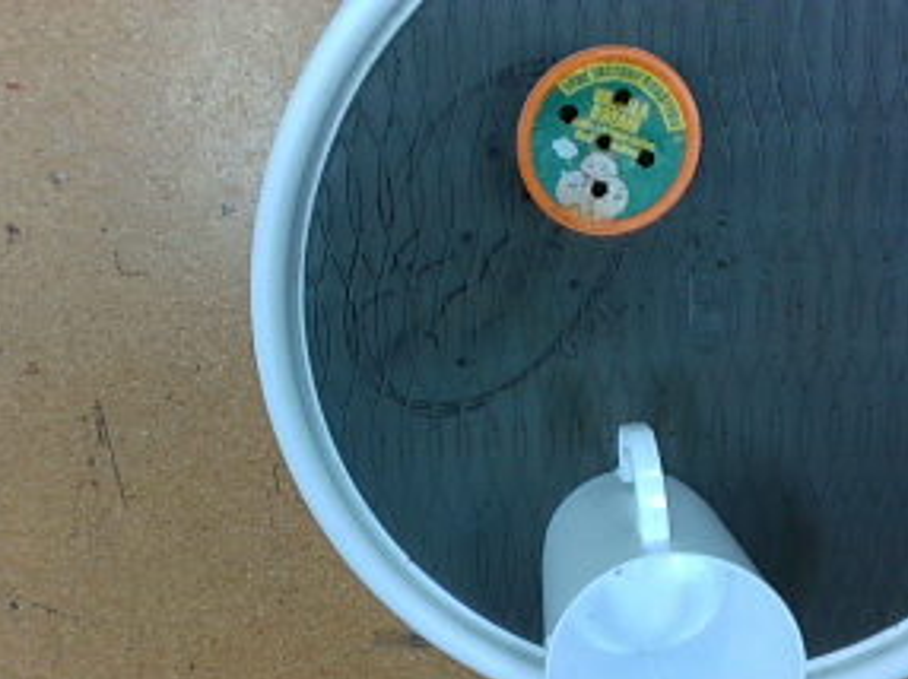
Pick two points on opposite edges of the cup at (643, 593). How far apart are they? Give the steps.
Actual span ~ 7.0 cm
Edge pixels: (544, 593), (773, 593)
Span in the image = 773 - 544 = 229 px
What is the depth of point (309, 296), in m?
0.33
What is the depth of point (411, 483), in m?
0.34
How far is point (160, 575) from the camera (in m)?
0.55
